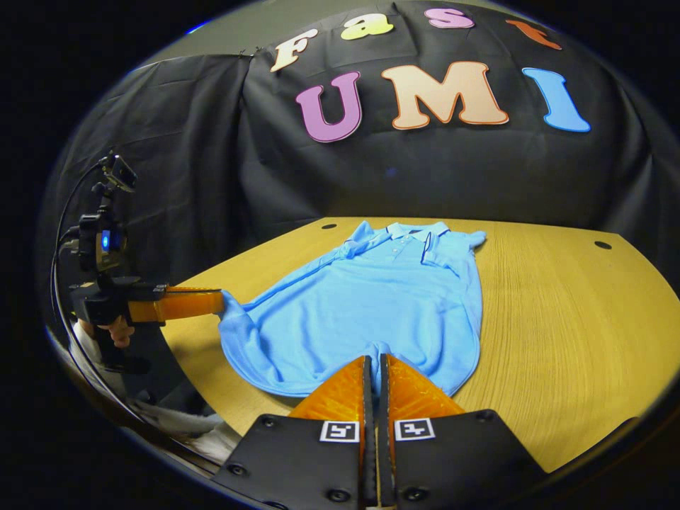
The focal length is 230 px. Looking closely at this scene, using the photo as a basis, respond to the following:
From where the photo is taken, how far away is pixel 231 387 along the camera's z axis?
0.194 metres

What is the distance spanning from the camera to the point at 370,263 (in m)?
0.423

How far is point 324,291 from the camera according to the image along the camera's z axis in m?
0.367

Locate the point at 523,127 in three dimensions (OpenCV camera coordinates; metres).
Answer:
(0.501, -0.435, 0.378)

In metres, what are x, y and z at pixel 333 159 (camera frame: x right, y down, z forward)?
(-0.032, -0.391, 0.756)

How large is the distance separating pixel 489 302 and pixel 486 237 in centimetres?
28.5

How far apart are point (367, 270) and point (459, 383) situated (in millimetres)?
281

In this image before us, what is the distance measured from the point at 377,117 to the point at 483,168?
1.244ft

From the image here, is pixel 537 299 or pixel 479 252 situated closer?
pixel 537 299

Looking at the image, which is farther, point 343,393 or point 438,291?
point 438,291

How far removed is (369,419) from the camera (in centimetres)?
6.8

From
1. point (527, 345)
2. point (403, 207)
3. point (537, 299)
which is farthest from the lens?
point (403, 207)

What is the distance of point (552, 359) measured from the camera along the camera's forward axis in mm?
129

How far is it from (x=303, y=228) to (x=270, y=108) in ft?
2.082

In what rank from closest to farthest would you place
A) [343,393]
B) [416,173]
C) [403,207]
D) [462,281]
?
[343,393] < [462,281] < [416,173] < [403,207]

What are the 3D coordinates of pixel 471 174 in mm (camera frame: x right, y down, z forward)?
(379, -279, 549)

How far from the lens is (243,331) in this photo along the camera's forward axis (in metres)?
0.237

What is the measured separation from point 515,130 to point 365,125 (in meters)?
0.477

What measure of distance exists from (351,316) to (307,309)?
0.237 feet

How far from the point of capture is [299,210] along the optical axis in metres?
0.941

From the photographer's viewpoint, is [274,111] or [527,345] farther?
[274,111]

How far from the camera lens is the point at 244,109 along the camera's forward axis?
30.94 inches

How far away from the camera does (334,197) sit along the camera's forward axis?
2.751 ft
